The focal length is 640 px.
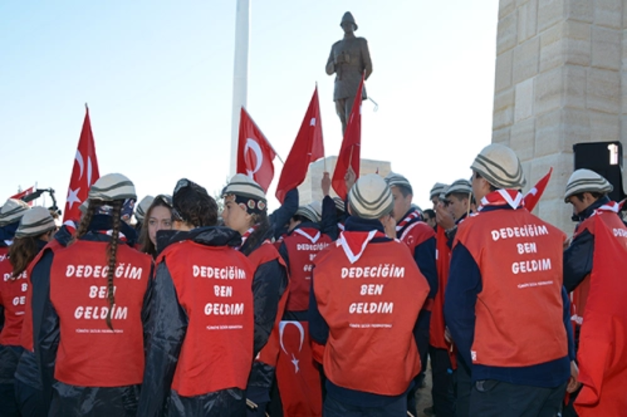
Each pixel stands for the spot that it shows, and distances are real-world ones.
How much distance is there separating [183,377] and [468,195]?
124 inches

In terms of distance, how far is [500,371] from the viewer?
10.3 ft

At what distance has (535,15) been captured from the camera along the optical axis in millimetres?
7684

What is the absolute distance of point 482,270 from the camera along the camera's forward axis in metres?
3.22

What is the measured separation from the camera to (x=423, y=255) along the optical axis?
16.1 ft

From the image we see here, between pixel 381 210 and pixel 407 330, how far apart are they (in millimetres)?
687

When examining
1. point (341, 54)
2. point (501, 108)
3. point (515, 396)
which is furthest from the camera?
point (341, 54)

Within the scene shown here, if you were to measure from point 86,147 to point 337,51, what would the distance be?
5.14m

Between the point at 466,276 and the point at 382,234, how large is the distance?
537 mm

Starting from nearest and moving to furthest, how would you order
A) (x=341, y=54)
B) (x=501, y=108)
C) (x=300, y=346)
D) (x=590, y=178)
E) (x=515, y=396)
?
(x=515, y=396) → (x=590, y=178) → (x=300, y=346) → (x=501, y=108) → (x=341, y=54)

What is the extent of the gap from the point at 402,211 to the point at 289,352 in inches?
62.2

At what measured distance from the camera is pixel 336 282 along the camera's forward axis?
341 centimetres

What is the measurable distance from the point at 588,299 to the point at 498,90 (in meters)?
4.91

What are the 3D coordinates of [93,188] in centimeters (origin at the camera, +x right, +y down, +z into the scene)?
(-117, -10, 339)

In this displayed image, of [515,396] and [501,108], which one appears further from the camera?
[501,108]

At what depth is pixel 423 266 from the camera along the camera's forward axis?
191 inches

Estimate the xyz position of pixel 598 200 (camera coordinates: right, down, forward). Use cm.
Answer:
(202, -5, 451)

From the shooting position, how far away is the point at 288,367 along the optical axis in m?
5.54

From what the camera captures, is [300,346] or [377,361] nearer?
[377,361]

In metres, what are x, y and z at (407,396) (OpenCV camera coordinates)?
(0.57, 1.15, 3.89)

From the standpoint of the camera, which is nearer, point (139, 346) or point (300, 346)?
point (139, 346)

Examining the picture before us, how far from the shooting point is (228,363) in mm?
3061

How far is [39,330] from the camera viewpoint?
326 cm
